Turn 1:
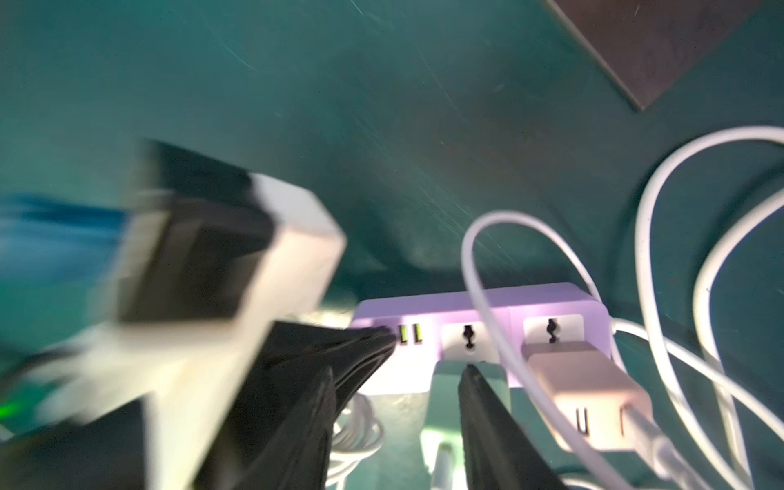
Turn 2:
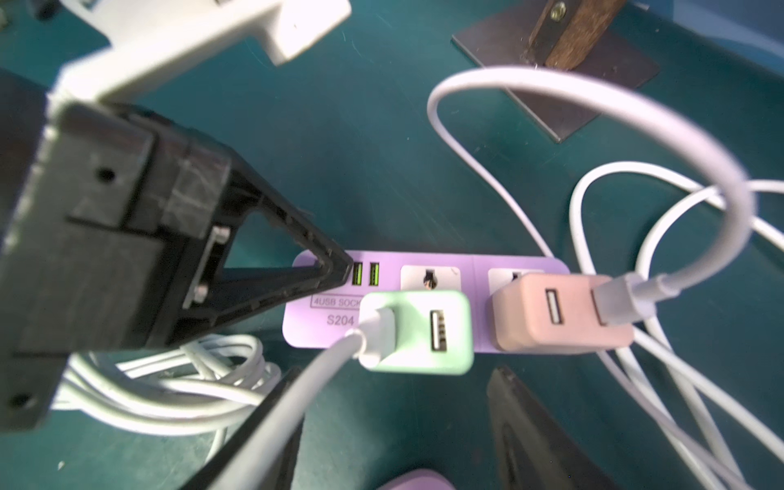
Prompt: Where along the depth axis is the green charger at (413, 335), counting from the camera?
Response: About 11.0cm.

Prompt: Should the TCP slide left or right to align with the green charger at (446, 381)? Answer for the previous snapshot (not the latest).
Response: Right.

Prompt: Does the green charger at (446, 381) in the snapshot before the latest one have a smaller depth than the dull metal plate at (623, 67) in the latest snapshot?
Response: Yes.

